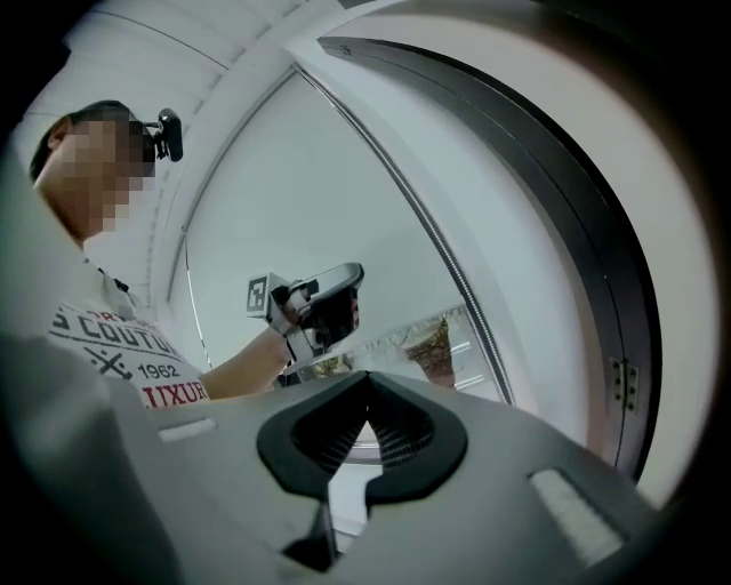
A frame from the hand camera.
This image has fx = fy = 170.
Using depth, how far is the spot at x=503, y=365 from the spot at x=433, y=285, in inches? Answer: I'd say 12 in.
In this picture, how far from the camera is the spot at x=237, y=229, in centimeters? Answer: Around 72 cm.
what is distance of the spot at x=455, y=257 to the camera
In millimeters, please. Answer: I'd estimate 400 mm.
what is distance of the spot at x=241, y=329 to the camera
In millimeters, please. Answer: It's 736 mm away.
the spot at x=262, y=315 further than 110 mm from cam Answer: Yes.
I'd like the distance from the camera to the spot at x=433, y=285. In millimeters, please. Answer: About 412 mm from the camera.
